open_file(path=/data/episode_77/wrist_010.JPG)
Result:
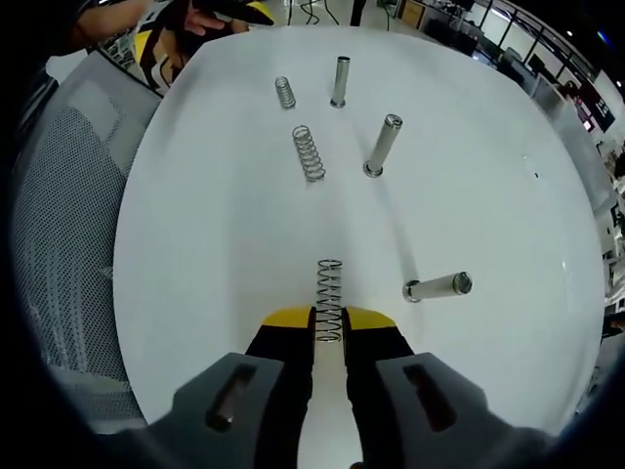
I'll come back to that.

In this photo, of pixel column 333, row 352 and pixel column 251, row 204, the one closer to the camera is pixel column 333, row 352.
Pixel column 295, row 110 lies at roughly 20.4 centimeters from the camera.
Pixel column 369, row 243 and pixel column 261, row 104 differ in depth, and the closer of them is pixel column 369, row 243.
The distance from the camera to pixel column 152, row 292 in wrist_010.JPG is 11.7 centimeters.
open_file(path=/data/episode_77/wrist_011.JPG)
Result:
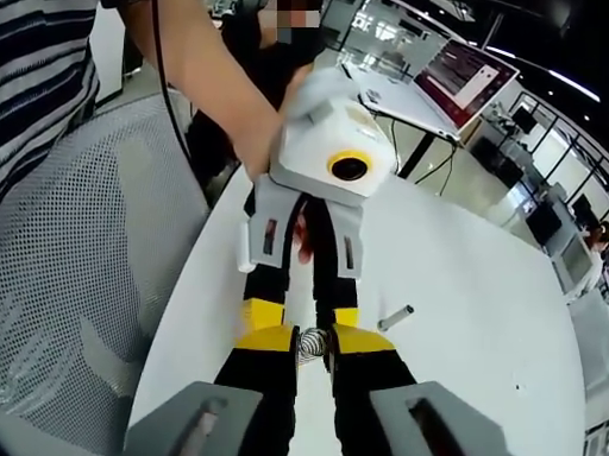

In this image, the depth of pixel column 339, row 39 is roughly 409.8 centimeters.
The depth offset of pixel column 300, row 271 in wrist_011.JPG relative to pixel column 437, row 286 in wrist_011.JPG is -7.2 centimeters.
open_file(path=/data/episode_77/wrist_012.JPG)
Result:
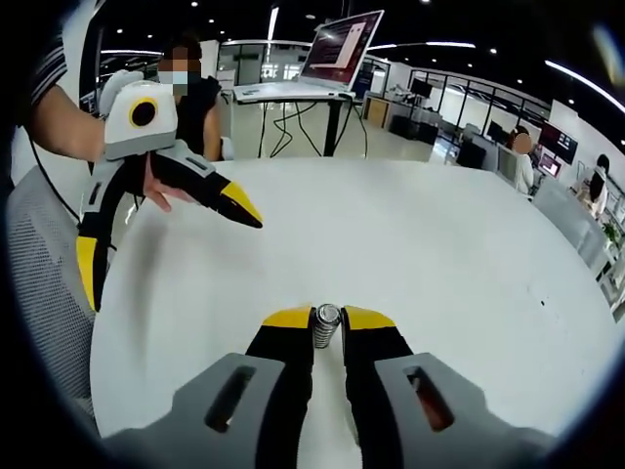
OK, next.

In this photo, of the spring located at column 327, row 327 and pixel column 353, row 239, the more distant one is pixel column 353, row 239.
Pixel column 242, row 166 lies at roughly 39.2 centimeters from the camera.
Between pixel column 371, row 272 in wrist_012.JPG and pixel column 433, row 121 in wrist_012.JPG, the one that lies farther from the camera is pixel column 433, row 121 in wrist_012.JPG.
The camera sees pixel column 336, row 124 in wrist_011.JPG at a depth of 13.2 centimeters.
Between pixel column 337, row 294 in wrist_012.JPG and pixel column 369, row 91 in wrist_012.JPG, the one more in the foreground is pixel column 337, row 294 in wrist_012.JPG.
